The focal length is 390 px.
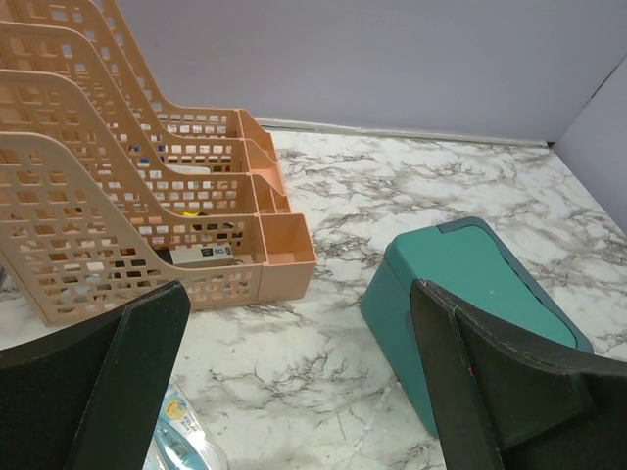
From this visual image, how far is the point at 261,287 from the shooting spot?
0.495 metres

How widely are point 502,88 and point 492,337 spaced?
0.927 meters

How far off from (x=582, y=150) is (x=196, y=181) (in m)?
0.935

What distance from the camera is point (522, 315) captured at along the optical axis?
40.8 cm

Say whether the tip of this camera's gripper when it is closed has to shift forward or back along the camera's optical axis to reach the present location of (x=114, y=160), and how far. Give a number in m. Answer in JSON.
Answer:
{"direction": "forward", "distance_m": 0.239}

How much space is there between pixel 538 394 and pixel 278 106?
790 millimetres

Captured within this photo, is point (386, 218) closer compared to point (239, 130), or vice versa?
point (239, 130)

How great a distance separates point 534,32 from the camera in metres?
0.761

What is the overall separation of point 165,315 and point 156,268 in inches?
12.51

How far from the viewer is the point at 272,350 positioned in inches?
19.21

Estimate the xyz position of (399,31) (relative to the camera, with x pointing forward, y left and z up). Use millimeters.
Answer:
(710, -153, 388)

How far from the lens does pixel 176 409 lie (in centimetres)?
42.0

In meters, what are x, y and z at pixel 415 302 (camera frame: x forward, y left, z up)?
(0.143, -0.037, -0.023)

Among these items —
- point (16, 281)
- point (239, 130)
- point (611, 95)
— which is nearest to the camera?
point (16, 281)

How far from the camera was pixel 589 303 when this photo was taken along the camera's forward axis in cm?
65.8

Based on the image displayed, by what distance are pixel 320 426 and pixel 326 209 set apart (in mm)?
353

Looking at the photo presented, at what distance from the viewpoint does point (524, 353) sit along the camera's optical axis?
76 millimetres

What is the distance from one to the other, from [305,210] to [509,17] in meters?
0.544

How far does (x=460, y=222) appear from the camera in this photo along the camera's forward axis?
482 millimetres

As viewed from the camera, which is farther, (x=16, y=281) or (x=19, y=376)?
(x=16, y=281)

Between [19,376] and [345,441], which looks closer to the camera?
[19,376]

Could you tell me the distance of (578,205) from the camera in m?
0.841

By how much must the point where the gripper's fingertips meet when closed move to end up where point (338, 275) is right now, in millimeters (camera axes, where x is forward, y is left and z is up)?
(435, -40, -35)

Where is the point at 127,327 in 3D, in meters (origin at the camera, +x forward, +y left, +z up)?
(0.101, 0.050, -0.023)

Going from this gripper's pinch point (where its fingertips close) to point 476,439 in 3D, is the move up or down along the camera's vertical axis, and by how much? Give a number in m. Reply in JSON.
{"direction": "down", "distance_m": 0.029}

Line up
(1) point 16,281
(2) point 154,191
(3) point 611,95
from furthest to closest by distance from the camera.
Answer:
(3) point 611,95 → (2) point 154,191 → (1) point 16,281

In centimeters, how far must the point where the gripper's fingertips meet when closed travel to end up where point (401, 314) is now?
32.8
